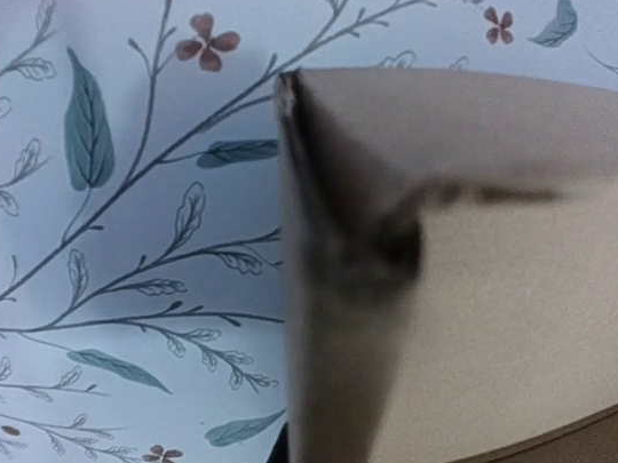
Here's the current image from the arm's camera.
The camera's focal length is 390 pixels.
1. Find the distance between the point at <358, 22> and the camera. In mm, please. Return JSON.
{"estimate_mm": 88}
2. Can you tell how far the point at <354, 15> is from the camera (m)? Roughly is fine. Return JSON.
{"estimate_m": 0.09}
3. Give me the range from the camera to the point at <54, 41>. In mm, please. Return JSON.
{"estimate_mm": 73}
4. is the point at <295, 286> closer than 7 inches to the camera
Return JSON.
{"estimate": true}
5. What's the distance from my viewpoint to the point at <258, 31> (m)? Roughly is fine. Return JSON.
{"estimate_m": 0.08}
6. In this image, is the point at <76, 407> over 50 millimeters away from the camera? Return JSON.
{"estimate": true}
